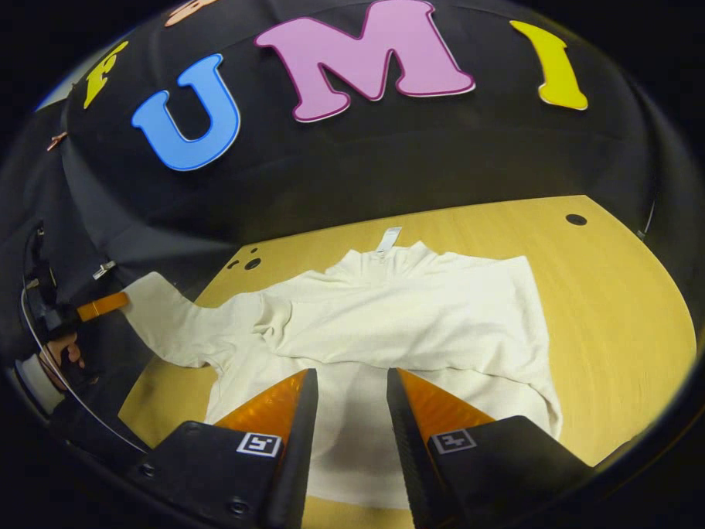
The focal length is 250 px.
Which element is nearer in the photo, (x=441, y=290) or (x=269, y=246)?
(x=441, y=290)

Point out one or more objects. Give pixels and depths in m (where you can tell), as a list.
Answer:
- garment (408,322): 0.319 m
- table (609,307)

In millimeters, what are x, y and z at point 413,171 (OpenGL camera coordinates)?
(141, 242, -521)

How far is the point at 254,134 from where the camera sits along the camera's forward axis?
0.45 meters

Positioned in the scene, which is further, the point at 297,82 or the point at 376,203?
the point at 376,203

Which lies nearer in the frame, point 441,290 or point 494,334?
point 494,334

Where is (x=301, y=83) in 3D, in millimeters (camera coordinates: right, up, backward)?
(-95, 399, -350)

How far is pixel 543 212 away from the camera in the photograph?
18.58 inches

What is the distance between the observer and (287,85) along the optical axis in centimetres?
35.5

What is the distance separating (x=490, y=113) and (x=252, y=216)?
0.68 m

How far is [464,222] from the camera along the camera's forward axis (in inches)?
21.47

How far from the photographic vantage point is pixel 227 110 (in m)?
0.38

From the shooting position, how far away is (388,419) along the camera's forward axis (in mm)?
218

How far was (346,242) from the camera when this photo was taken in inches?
24.70

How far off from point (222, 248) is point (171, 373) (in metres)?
0.53

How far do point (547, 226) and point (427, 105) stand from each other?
39.0 centimetres

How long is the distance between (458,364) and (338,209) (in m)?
0.52

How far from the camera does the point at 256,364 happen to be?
0.34 m
